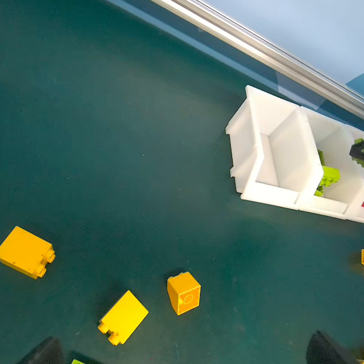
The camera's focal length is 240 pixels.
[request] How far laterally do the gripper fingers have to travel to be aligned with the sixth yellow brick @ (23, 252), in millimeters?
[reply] left: 152 mm
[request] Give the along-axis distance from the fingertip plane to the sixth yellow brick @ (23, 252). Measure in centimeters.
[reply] 12.0 cm
